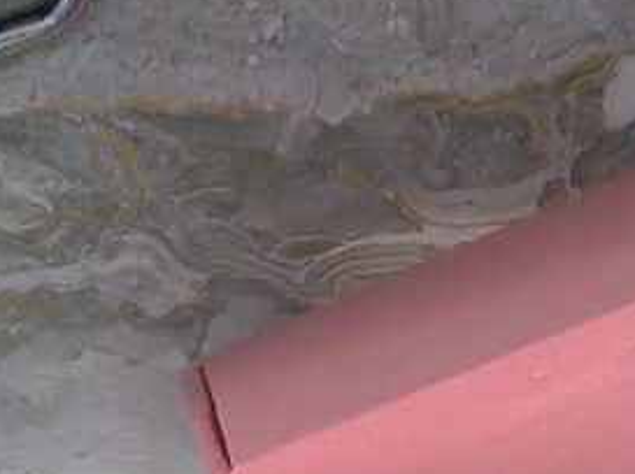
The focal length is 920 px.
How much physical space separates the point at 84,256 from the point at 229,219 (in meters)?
0.039

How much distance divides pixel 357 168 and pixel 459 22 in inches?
1.76

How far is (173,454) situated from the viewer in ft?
0.790

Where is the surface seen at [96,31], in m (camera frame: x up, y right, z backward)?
(0.051, -0.056, -0.234)

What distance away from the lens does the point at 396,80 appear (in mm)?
242

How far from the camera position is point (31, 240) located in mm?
234

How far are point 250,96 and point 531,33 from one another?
0.074m

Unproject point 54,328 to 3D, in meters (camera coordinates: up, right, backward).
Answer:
(-0.024, -0.069, -0.236)

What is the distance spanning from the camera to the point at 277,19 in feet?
0.782

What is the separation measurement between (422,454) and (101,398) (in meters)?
0.153

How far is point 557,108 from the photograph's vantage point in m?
0.247

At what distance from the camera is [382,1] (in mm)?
241

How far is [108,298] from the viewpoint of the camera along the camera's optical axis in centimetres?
23.7

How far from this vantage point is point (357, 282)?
0.802 ft

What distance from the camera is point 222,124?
9.37 inches

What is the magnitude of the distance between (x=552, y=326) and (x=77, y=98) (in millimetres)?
154

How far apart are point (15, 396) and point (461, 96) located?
0.141 m

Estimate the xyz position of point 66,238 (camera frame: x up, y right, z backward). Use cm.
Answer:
(0.0, -6.5, -23.5)
